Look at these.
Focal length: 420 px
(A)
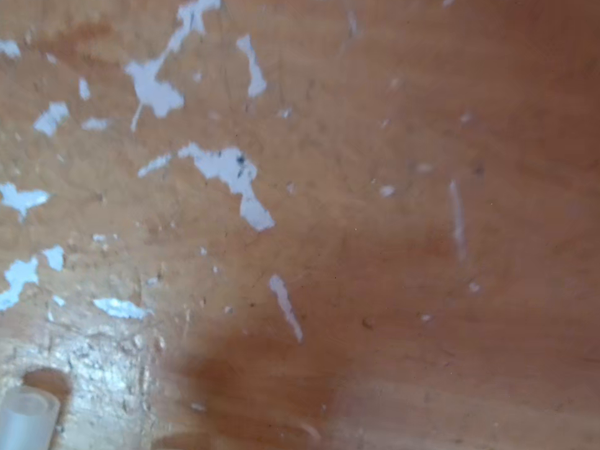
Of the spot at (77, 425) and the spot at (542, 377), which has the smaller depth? spot at (77, 425)
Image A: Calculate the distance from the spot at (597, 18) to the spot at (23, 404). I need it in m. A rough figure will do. 0.18
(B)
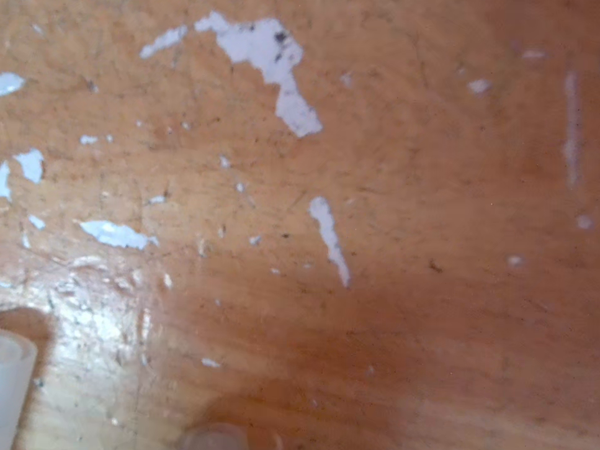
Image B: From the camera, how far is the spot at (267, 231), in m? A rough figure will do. 0.09
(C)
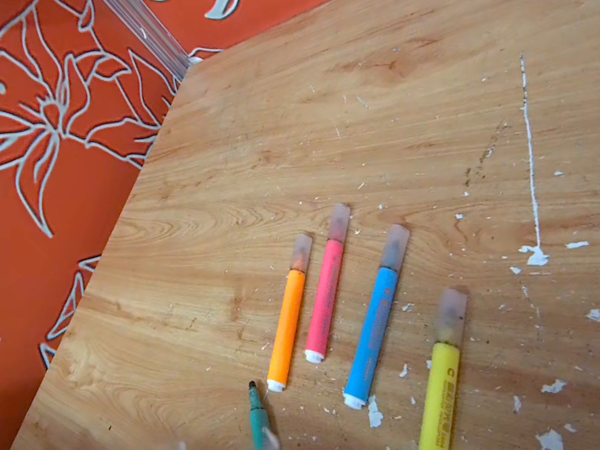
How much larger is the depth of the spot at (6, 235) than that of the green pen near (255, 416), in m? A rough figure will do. 0.21
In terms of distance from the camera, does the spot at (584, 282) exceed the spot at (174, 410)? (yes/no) No.
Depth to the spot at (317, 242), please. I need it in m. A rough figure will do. 0.40
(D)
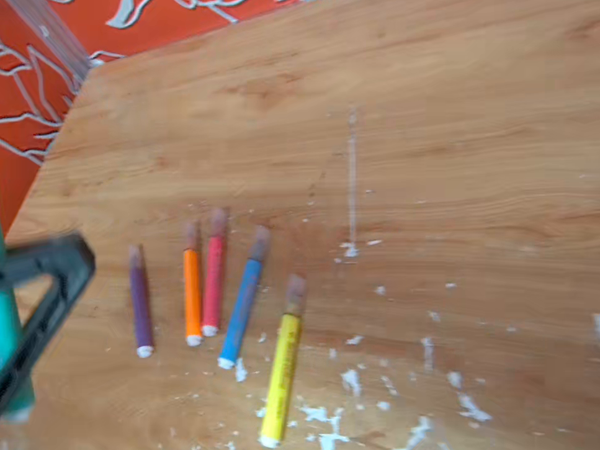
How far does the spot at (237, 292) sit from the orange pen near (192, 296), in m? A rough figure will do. 0.05
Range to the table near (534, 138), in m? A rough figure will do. 0.39
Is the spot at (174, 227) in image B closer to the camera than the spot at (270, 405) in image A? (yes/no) Yes.
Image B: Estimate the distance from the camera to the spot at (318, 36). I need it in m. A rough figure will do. 0.09
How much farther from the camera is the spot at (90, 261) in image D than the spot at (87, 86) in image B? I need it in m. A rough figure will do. 0.07
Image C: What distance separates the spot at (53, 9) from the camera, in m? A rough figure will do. 0.61
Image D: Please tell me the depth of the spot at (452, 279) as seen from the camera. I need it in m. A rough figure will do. 0.35
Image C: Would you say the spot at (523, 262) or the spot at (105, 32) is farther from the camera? spot at (105, 32)
